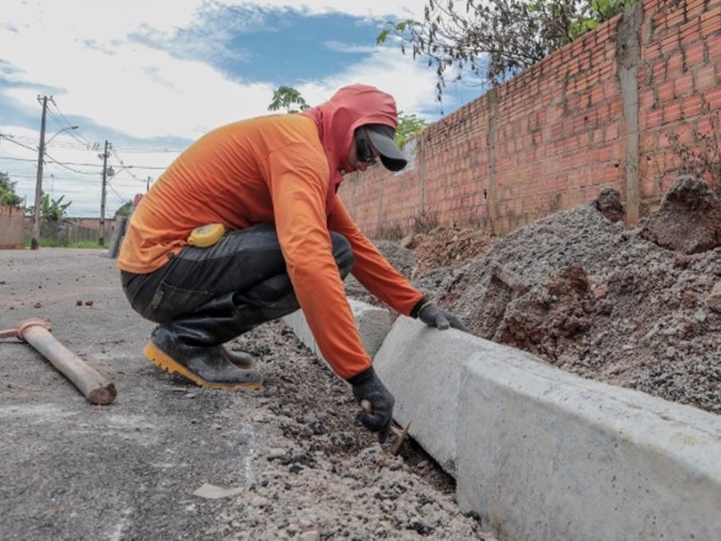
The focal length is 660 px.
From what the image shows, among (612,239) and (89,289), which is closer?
(612,239)

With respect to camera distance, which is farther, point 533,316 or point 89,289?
point 89,289

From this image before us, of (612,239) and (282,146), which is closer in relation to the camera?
(282,146)

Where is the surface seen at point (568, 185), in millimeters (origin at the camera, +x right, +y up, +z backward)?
(1599, 654, -4990)

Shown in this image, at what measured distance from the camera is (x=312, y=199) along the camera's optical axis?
2.24 m

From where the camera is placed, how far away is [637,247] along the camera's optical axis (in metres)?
3.12

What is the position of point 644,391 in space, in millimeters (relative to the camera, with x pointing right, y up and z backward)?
(886, -378, -2005)

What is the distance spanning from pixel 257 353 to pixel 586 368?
195 cm

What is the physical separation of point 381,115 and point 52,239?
143 feet

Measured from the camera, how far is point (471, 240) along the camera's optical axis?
5754 millimetres

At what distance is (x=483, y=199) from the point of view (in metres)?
6.60

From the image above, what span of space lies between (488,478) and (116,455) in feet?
3.33

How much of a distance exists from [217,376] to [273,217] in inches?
27.2

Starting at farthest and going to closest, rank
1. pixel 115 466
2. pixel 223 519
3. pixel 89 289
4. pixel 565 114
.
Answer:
pixel 89 289 → pixel 565 114 → pixel 115 466 → pixel 223 519

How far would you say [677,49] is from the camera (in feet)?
12.8

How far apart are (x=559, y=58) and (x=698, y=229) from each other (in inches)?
109

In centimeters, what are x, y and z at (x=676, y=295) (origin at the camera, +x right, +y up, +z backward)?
(124, -10, -251)

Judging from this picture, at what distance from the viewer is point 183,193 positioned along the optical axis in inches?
108

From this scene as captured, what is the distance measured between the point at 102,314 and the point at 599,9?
5053 mm

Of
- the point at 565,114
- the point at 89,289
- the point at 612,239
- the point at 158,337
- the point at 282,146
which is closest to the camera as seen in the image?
the point at 282,146

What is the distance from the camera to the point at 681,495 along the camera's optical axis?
101cm

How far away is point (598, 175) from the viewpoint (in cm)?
460

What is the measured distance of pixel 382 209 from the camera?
10.6m
